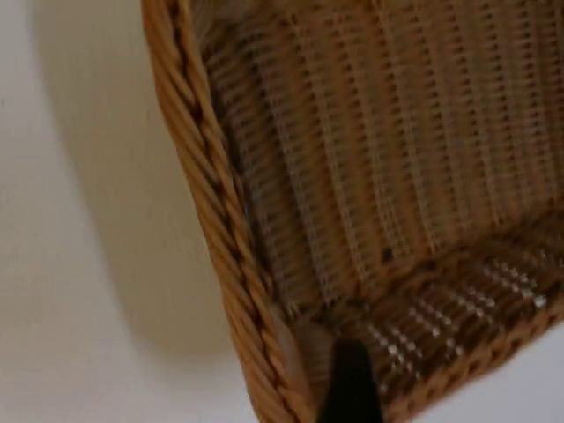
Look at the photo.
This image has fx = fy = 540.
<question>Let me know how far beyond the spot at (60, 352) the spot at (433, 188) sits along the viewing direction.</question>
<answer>approximately 4.7 cm</answer>
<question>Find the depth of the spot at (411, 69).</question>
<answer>approximately 26.0 cm</answer>
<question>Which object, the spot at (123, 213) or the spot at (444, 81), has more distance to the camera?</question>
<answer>the spot at (444, 81)</answer>
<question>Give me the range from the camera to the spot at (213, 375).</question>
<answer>approximately 24.9 cm</answer>
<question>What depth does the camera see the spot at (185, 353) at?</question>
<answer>approximately 24.3 cm</answer>
